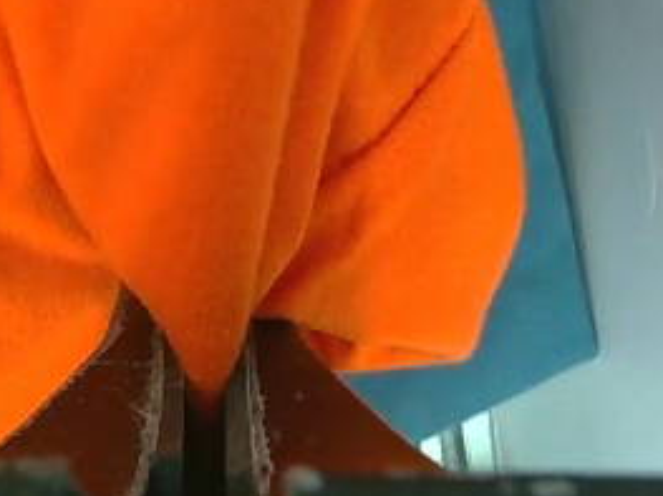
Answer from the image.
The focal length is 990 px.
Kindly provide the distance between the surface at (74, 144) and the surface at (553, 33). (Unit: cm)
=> 13.4
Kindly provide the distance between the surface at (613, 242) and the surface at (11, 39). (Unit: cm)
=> 15.0
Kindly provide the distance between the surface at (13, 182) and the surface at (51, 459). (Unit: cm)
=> 5.8
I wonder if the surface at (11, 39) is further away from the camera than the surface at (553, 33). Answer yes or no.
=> No.
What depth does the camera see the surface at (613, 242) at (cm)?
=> 22.5
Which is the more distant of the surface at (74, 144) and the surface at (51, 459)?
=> surface at (74, 144)
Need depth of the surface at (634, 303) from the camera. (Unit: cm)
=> 22.7
